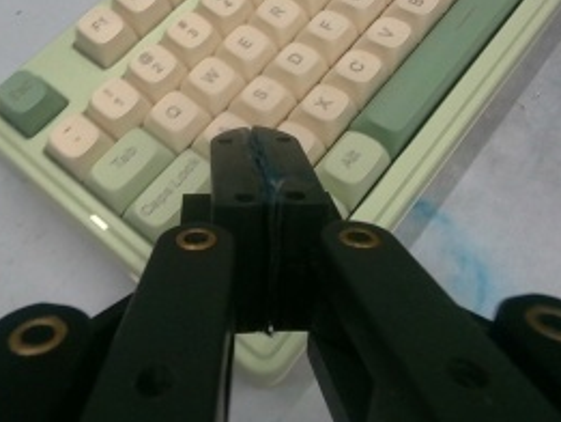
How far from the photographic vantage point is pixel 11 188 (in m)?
0.178

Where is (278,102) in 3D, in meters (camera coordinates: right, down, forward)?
(-0.001, -0.036, 0.156)

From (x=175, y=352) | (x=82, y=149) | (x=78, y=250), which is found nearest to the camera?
(x=175, y=352)

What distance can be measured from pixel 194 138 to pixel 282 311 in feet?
0.274

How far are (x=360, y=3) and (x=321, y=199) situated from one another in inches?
4.54

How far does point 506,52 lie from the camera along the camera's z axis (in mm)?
176

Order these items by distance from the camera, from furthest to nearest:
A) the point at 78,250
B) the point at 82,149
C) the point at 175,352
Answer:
the point at 78,250
the point at 82,149
the point at 175,352

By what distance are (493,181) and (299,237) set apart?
11.6 centimetres

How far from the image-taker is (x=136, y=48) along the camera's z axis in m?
0.169

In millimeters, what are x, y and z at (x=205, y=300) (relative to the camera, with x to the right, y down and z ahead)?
(-11, 12, 64)

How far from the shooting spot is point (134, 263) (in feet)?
0.462

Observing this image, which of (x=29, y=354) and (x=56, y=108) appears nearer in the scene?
(x=29, y=354)

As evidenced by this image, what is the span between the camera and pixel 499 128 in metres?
0.186

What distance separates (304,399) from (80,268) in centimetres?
9.0

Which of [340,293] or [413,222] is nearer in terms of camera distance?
[340,293]

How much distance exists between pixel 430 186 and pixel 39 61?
0.153m

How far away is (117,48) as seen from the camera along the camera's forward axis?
0.165 metres

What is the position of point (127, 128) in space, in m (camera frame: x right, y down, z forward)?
(-0.052, -0.028, 0.154)

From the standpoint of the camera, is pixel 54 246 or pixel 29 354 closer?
pixel 29 354

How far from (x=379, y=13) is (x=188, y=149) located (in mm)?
89

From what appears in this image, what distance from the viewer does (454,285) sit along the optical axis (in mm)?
162

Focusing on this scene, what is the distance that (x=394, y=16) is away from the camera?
0.577 ft

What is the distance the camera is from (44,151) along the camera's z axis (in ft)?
0.498
